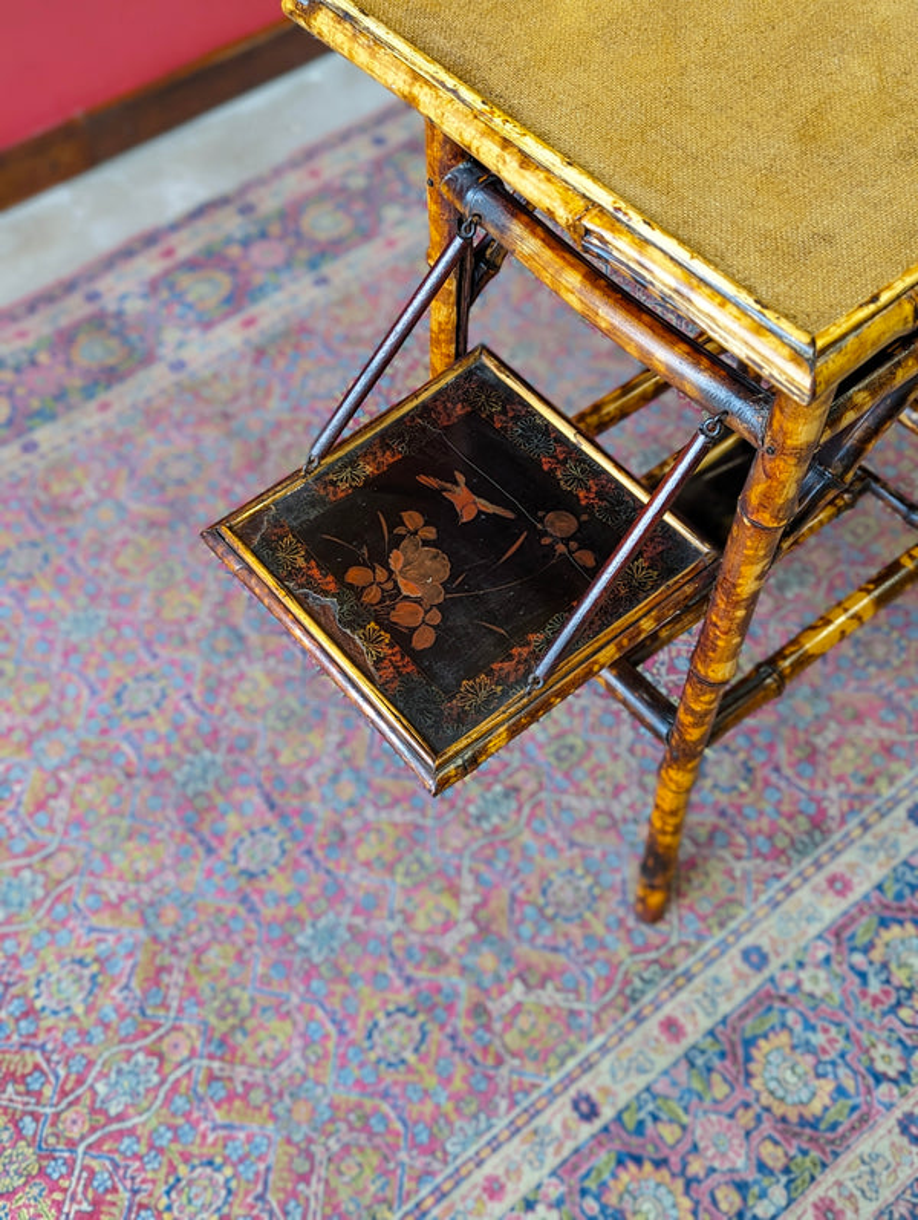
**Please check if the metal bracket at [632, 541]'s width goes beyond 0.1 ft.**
No.

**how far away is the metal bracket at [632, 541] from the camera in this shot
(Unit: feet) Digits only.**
5.1

